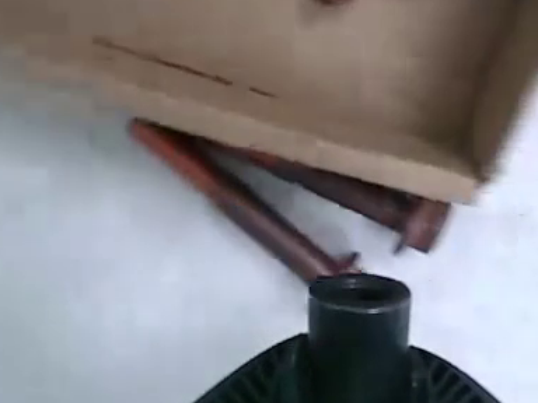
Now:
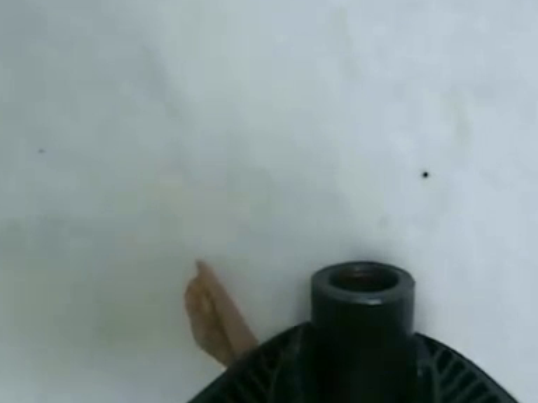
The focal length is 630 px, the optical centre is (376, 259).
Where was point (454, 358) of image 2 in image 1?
on the gripper
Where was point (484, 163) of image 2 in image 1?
out of view
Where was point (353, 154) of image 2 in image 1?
out of view
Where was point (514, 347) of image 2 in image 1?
out of view
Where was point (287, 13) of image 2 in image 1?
out of view
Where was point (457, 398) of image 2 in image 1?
on the gripper
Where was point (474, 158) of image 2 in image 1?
out of view
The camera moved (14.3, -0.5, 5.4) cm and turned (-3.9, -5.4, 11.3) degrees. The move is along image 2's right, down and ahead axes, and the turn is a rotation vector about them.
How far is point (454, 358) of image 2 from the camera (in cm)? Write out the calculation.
In image 1: it moves with the camera, so can't triangulate
Depth ≈ 10.9 cm
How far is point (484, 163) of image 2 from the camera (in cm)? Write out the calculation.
In image 1: out of view, so can't triangulate
Depth ≈ 10.5 cm
